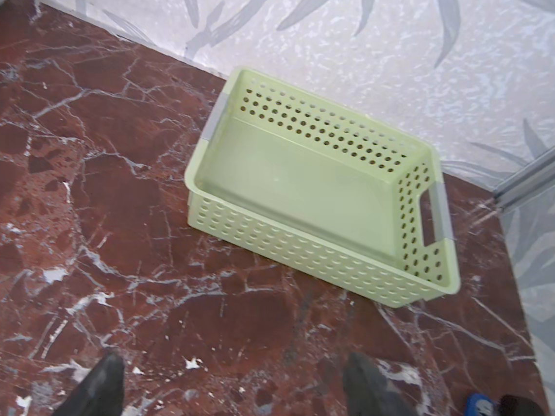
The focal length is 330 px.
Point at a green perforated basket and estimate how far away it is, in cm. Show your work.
Position in the image: (308, 182)
Edge pixels: (305, 272), (368, 116)
Size in pixels = √((368 - 305)² + (272 - 116)²) = 168 px
Physical size ≈ 22.0 cm
Distance = focal length · physical size / size in pixels = 330 · 22.0 / 168 = 43.2 cm
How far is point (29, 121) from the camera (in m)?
0.42
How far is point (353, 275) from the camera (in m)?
0.36
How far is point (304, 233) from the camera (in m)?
0.32
